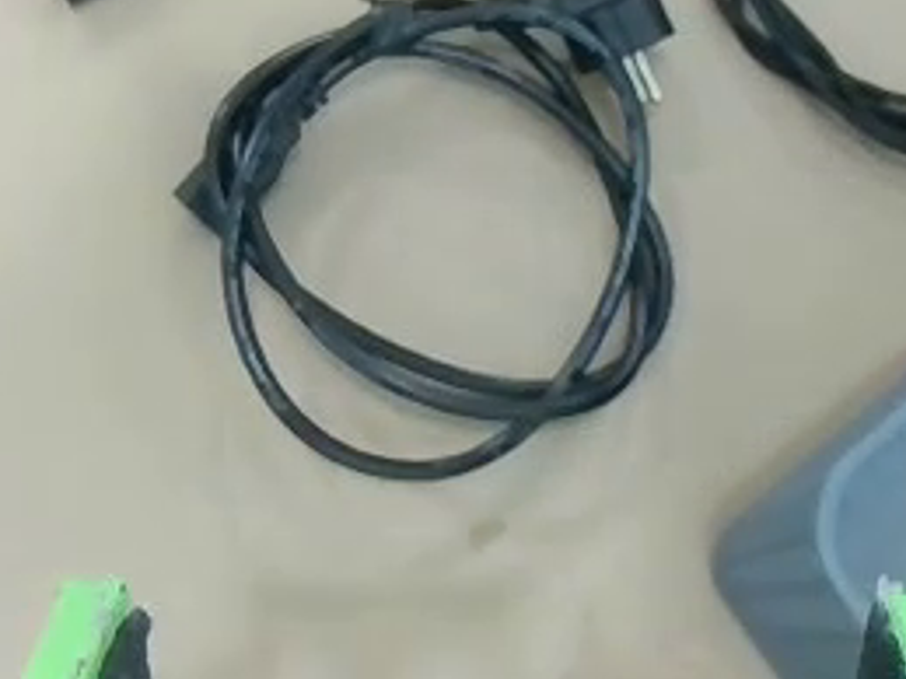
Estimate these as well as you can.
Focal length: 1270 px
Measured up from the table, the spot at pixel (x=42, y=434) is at 0.0 centimeters.
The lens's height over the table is 40.9 centimeters.
